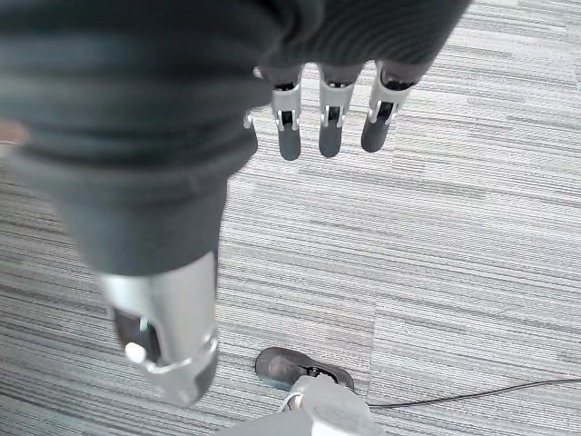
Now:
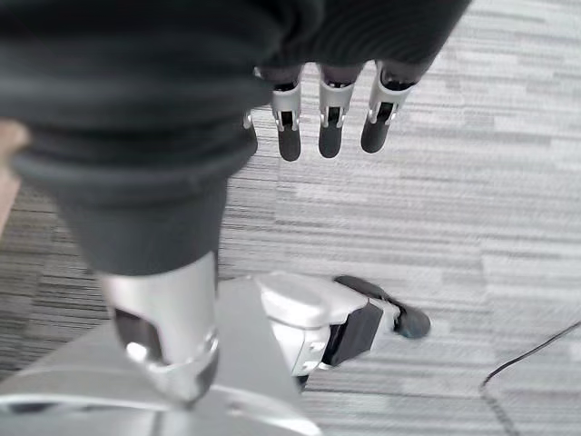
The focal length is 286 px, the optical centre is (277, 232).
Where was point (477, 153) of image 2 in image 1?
[396, 203]
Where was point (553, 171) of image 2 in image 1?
[479, 230]
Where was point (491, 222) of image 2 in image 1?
[393, 282]
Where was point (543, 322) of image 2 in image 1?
[427, 401]
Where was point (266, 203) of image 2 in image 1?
hidden
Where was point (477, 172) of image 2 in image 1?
[391, 224]
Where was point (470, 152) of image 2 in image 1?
[389, 201]
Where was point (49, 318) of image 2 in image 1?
out of view
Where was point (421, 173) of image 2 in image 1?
[331, 219]
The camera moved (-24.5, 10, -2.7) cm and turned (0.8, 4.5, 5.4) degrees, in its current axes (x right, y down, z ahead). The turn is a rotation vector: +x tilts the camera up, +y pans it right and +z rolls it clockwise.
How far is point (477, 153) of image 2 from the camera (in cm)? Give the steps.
Same point in image 1: (396, 203)
Lens distortion: small
Corrected for the turn = (396, 203) rotated by (-0.8, -4.5, -5.4) degrees = (367, 198)
Shift in x = 367 - 477 = -110 px
Pixels from centre = 367 - 277 = 90 px
Depth = (focal length × move right - pixels from centre × move ahead) / shift = (286 × (-24.5) - 90 × (-2.7)) / (-110) = (-7007 - (-243)) / (-110) = -6764 / (-110) = 61.5 cm
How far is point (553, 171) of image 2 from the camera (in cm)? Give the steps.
Same point in image 1: (479, 230)
Lens distortion: small
Corrected for the turn = (479, 230) rotated by (-0.8, -4.5, -5.4) degrees = (446, 217)
Shift in x = 446 - 553 = -107 px
Pixels from centre = 446 - 277 = 169 px
Depth = (focal length × move right - pixels from centre × move ahead) / shift = (286 × (-24.5) - 169 × (-2.7)) / (-107) = (-7007 - (-456.3)) / (-107) = -6550.7 / (-107) = 61.2 cm
